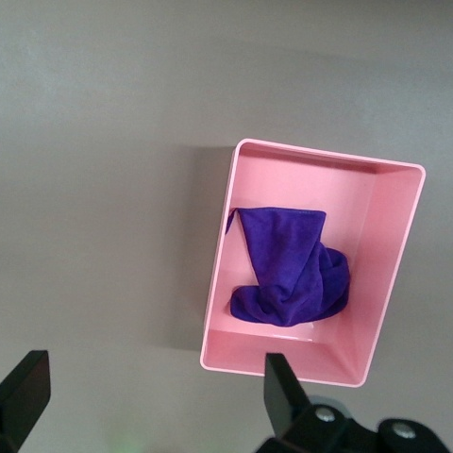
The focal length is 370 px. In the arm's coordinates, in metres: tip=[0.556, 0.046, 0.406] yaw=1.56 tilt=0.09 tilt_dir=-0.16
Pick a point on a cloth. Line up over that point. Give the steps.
Cloth: pixel (303, 277)
Where the gripper would land: (179, 213)
Offset right in the picture ≈ 0.188 m
Offset up in the picture ≈ -0.094 m
Picture right, in the arm's axes = (cos(yaw), sin(yaw)) = (cos(1.56), sin(1.56)) = (0.011, 1.000)
Picture up, in the arm's axes = (-sin(yaw), cos(yaw)) = (-1.000, 0.011)
Move = offset right × picture right + offset up × picture up = 0.188 × (0.011, 1.000) + (-0.094) × (-1.000, 0.011) = (0.096, 0.187) m
Target = tip + move = (0.556, 0.046) + (0.096, 0.187) = (0.652, 0.233) m
Distance to move = √(0.096² + 0.187²) = 0.210 m
Lined up before moving (within 0.02 m)? 0.210 ≥ 0.02, so no
